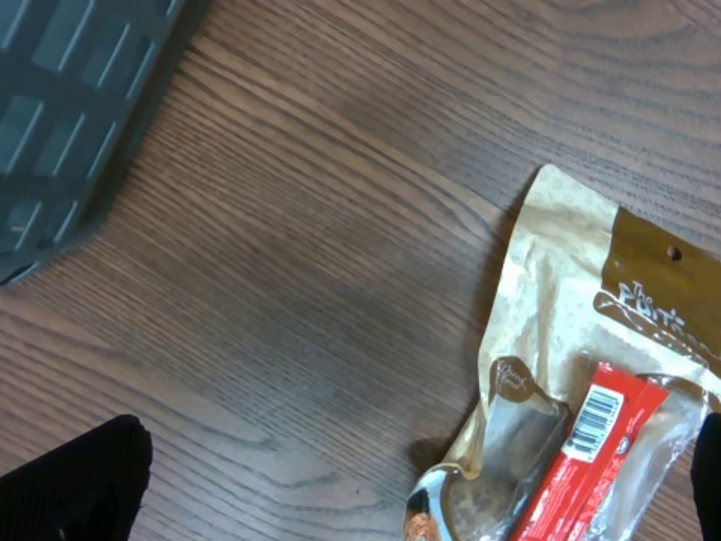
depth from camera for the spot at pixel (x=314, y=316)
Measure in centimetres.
25.2 centimeters.
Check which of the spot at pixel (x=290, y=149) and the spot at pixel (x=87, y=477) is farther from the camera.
The spot at pixel (x=290, y=149).
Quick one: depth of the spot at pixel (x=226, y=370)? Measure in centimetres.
26.1 centimeters.
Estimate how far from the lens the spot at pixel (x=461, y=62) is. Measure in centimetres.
23.2 centimeters.
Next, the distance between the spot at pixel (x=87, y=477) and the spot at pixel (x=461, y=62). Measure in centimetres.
22.2 centimeters.
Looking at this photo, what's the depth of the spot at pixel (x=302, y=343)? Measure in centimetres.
25.4 centimeters.
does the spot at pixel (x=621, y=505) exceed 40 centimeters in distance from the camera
No.
